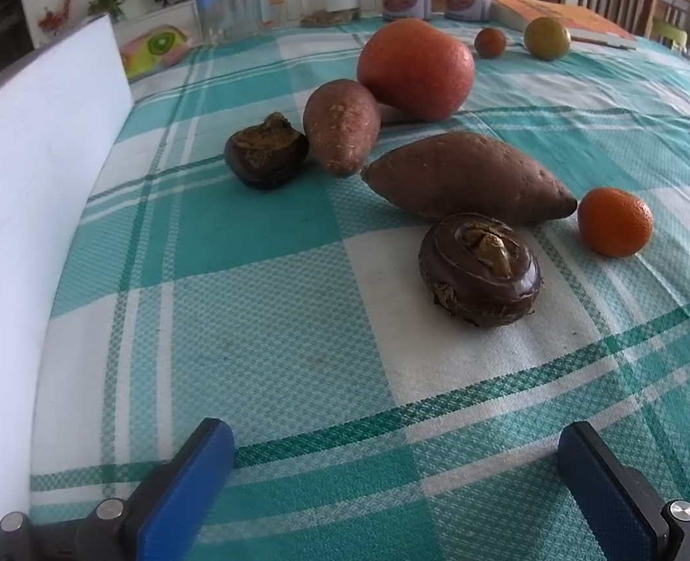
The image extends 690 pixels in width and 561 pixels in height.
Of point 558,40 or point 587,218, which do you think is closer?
point 587,218

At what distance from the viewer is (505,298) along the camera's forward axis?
118 mm

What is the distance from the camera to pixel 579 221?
149 millimetres

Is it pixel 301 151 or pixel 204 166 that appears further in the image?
pixel 204 166

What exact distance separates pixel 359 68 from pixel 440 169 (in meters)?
0.107

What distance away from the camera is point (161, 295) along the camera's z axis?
15.4 centimetres

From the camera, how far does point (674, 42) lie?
1.285 m

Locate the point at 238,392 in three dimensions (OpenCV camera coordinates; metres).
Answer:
(-0.035, 0.035, 0.123)

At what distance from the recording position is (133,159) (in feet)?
0.793

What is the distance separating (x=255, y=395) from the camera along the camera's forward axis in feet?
0.401

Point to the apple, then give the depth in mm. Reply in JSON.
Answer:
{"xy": [416, 70], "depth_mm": 193}

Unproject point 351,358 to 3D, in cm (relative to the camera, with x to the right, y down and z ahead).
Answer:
(0.2, 2.5, 12.8)

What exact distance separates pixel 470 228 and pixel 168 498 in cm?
12.1

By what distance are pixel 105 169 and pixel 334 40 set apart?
10.60 inches

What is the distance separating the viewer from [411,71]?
0.637 feet

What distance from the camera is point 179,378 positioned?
0.422 feet

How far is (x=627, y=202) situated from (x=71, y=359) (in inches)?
9.33

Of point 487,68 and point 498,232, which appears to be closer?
point 498,232
